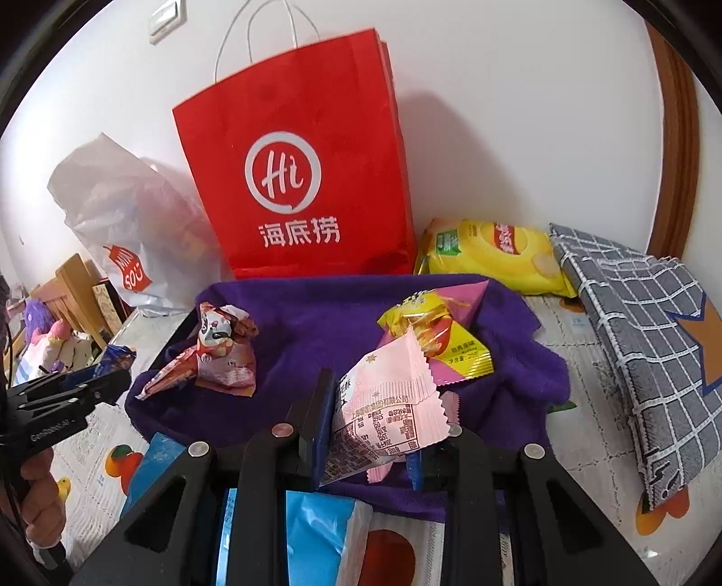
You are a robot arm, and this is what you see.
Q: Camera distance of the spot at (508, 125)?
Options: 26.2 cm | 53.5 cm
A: 26.2 cm
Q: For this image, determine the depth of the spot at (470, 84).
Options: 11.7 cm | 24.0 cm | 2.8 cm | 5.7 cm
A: 24.0 cm
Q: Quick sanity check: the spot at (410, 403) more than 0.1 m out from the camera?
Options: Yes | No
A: No
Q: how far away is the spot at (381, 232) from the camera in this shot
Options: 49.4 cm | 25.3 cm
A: 25.3 cm
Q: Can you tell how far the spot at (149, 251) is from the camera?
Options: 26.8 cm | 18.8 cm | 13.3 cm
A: 26.8 cm
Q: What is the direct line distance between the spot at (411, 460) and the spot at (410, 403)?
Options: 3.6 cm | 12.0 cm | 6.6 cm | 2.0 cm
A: 2.0 cm
